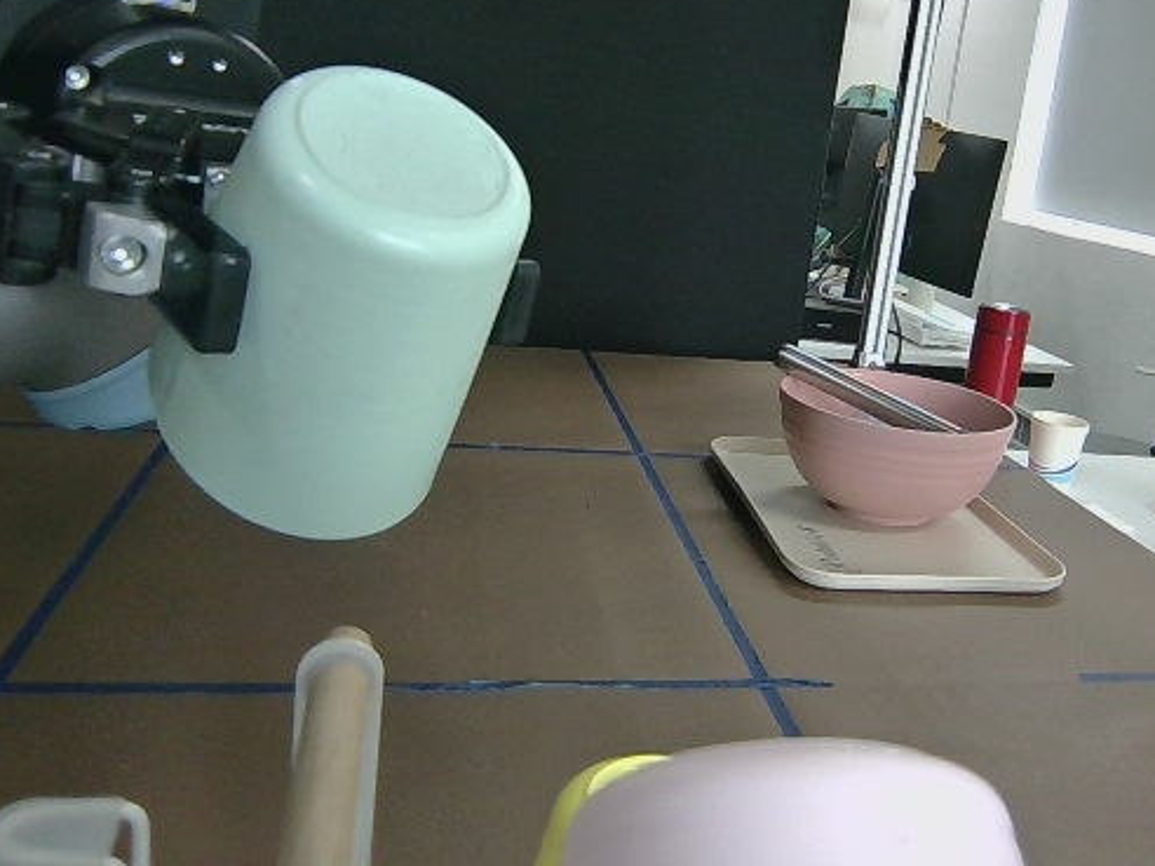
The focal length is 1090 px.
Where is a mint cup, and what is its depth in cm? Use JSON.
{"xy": [339, 294], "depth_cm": 25.5}
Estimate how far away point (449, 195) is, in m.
0.268
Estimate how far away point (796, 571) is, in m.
0.766
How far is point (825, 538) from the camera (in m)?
0.849
